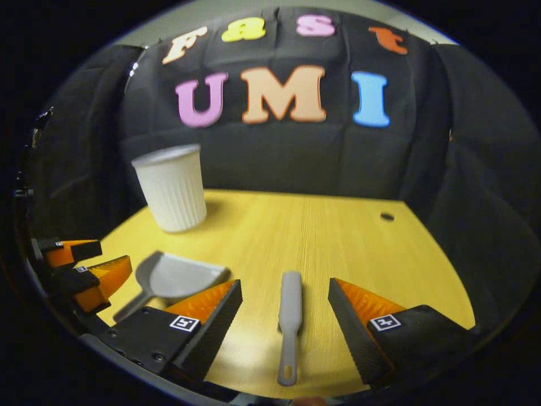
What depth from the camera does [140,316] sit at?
0.060 metres

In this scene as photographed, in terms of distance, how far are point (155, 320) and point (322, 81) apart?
27.04 inches

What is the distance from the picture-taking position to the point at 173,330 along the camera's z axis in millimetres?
56

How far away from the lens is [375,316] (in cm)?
7.4

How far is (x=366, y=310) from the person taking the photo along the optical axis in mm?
82

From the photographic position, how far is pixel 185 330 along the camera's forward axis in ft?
0.191

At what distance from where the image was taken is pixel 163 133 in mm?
622

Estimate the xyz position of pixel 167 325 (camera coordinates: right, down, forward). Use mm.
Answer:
(-51, 64, 59)

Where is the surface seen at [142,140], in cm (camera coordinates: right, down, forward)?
(-56.5, -33.1, 63.2)

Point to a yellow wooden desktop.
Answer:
[319,236]

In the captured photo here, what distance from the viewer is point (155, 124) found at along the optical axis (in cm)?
59.9

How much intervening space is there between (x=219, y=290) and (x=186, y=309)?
39mm

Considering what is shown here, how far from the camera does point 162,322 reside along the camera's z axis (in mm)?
60

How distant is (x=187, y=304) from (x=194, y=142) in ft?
2.313
